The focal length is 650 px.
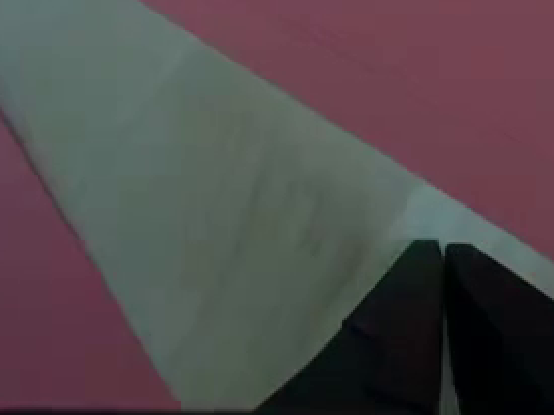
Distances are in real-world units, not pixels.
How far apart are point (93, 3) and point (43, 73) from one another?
14 millimetres

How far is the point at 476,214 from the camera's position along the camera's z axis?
0.106 meters

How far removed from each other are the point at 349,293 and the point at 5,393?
5.3cm

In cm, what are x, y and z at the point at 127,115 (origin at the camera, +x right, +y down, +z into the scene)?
(-2.3, -1.5, 10.7)

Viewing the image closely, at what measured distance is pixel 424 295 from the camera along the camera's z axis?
0.265 ft

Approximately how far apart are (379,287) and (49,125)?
58 mm

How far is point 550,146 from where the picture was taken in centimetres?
10.6

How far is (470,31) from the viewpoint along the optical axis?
0.352ft

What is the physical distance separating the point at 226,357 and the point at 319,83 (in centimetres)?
4.6

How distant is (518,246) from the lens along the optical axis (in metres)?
0.106

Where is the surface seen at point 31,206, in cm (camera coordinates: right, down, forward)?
(-3.7, 0.0, 10.6)

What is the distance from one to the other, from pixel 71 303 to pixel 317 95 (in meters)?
0.049

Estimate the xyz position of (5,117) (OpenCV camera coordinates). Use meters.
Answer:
(-0.041, -0.014, 0.107)

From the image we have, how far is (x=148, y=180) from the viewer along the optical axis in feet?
0.349

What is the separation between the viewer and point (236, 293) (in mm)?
106

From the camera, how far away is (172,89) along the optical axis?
10.7 centimetres

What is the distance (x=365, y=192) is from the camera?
106 millimetres
